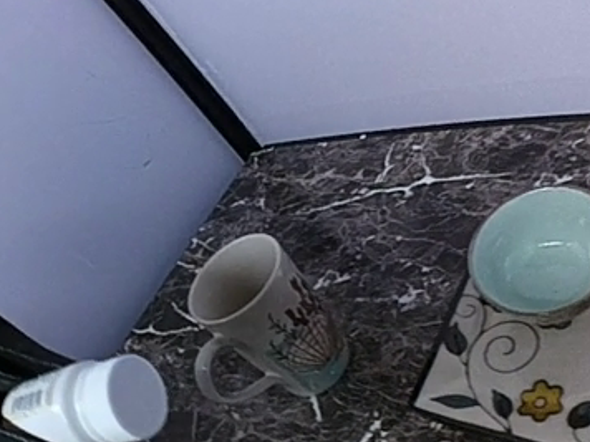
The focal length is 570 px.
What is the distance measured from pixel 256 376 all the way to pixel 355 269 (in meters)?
0.153

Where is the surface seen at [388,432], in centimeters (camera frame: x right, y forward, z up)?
(7.9, 43.6, -17.0)

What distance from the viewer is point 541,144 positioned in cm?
56.6

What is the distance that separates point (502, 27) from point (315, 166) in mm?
322

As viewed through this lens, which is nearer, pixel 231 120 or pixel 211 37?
pixel 211 37

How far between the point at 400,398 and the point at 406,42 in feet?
1.337

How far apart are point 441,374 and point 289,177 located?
1.396 feet

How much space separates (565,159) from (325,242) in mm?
284

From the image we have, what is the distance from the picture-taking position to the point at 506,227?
43.7cm

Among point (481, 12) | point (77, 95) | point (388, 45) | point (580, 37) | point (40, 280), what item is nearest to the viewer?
point (580, 37)

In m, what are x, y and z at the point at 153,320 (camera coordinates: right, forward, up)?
(-0.190, 0.737, -0.133)

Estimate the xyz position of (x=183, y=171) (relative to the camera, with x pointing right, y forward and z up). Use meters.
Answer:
(-0.175, 0.882, 0.079)

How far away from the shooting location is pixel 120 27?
80.6 centimetres

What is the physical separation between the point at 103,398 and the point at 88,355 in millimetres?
653

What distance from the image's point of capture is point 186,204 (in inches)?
34.84

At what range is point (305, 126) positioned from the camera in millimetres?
864

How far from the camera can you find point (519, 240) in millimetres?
435

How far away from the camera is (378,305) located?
542 mm

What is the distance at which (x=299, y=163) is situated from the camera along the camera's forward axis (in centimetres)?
80.7

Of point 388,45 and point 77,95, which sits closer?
point 388,45

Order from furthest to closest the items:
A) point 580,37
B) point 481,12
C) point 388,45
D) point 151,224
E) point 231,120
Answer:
point 231,120
point 151,224
point 388,45
point 481,12
point 580,37

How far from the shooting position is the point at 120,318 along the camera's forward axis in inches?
31.13

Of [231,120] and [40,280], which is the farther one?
[231,120]
